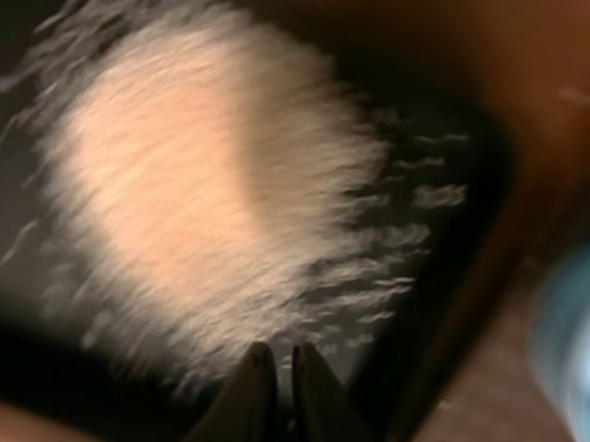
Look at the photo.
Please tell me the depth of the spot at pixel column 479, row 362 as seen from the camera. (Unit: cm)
21.0 centimeters, roughly.
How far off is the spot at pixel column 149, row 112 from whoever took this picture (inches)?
Roughly 6.8 inches.
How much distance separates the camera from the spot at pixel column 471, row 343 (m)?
Looks like 0.207 meters.
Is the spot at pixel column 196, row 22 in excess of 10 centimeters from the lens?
yes
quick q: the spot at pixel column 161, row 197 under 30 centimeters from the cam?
yes
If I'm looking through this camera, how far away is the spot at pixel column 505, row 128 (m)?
Approximately 0.187 meters.
